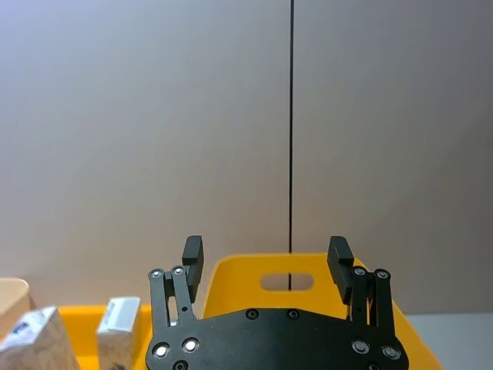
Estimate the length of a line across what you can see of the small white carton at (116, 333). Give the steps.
Physical span ≈ 4.2 cm
Edge pixels: (97, 333), (139, 333)
Span in pixels = 139 - 97 = 42 px
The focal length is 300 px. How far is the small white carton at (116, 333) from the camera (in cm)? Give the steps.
Depth = focal length × physical span / span in pixels = 300 × 4.2 / 42 = 30.0 cm
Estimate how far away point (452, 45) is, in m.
0.389
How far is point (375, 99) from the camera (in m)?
0.406
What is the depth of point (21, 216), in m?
0.442
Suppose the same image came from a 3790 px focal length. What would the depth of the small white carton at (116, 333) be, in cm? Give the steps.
Depth = focal length × physical span / span in pixels = 3790 × 4.2 / 42 = 379.0 cm
